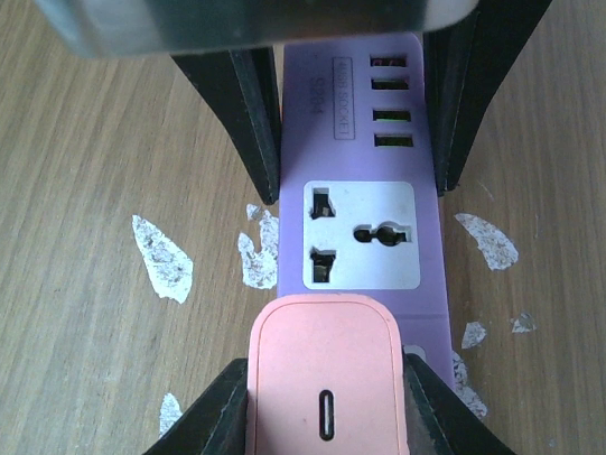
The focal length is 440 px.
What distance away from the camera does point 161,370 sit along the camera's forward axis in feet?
0.478

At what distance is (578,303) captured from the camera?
0.502 ft

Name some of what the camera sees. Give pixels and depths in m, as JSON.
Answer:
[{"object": "pink plug", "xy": [324, 397], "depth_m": 0.077}]

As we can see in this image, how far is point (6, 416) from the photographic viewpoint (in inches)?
5.56

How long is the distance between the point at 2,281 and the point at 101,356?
1.78 inches

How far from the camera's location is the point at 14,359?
147mm

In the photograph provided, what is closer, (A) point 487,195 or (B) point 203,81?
(B) point 203,81

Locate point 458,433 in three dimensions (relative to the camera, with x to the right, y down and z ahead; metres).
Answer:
(0.022, 0.029, 0.060)

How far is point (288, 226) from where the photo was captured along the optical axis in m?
0.130

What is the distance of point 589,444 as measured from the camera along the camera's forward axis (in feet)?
0.452

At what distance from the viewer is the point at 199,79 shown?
104 mm

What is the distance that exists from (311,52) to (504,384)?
5.14 inches

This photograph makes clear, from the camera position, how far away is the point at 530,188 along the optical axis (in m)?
0.168

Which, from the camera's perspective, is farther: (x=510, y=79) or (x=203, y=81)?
(x=510, y=79)

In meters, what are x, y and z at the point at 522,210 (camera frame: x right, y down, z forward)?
(0.085, -0.007, 0.165)

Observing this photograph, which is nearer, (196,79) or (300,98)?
(196,79)

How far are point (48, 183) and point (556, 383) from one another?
19.6 cm

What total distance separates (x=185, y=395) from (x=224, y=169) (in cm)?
8.1
